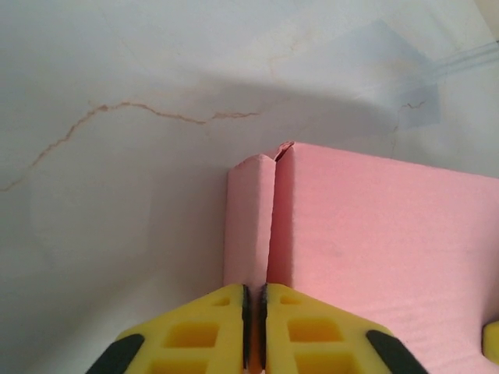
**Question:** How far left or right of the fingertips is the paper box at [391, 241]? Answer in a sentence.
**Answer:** I need to move sideways to line up with the paper box, and the move is 0.056m right.

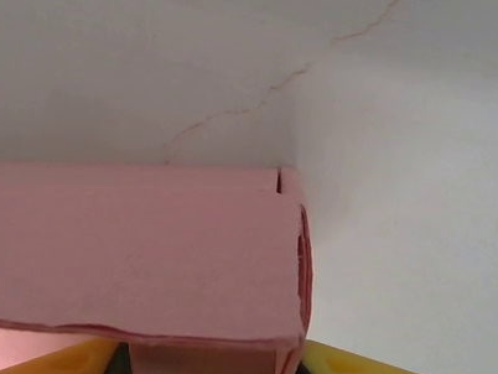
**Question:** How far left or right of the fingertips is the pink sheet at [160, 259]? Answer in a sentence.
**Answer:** I need to move sideways to line up with the pink sheet at [160, 259], and the move is 0.010m left.

